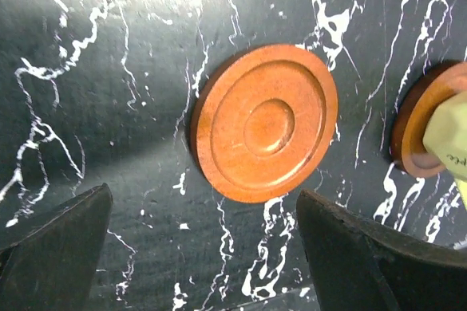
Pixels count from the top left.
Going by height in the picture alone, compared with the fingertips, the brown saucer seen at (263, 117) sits higher.
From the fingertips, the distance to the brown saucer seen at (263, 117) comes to 85 millimetres.
